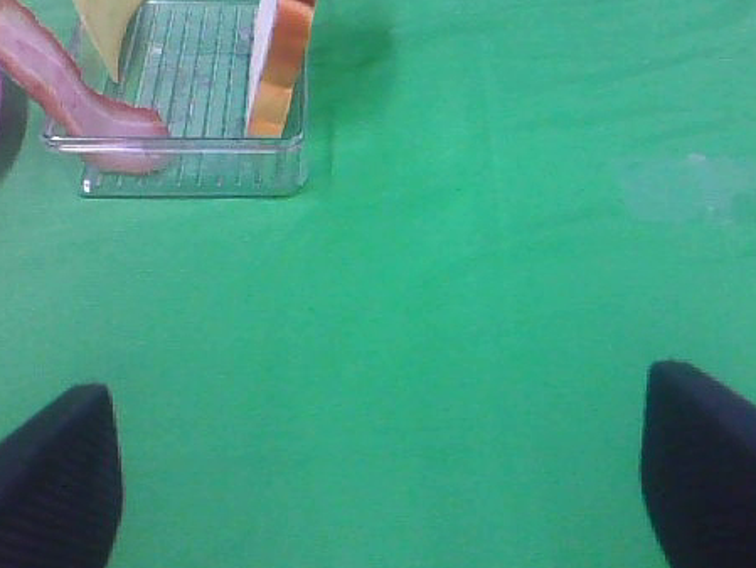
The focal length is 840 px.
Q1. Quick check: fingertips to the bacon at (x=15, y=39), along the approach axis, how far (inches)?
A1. 12.7in in the pointing direction.

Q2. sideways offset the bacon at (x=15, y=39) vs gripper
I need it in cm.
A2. Approximately 16.7cm to the left.

